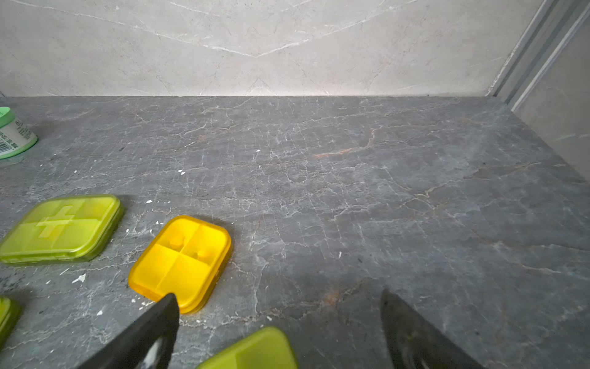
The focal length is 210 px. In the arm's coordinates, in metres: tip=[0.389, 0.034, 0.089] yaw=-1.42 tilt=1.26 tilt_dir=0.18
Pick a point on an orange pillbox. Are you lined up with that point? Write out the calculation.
Orange pillbox: pixel (181, 261)
Spot straight below the gripper: (292, 343)
Offset right in the picture ~ -0.094 m
Offset up in the picture ~ 0.051 m
Picture right, in the arm's axes = (cos(yaw), sin(yaw)) = (cos(-1.42), sin(-1.42)) = (0.150, -0.989)
Picture up, in the arm's axes = (-sin(yaw), cos(yaw)) = (0.989, 0.150)
Move = offset right * picture right + offset up * picture up = -0.094 * (0.150, -0.989) + 0.051 * (0.989, 0.150) = (0.036, 0.101) m
Target = tip + move = (0.389, 0.034) + (0.036, 0.101) = (0.425, 0.135) m
Length of the move = sqrt(0.036**2 + 0.101**2) = 0.107 m
Lined up (within 0.02 m)? 0.107 >= 0.02, so no
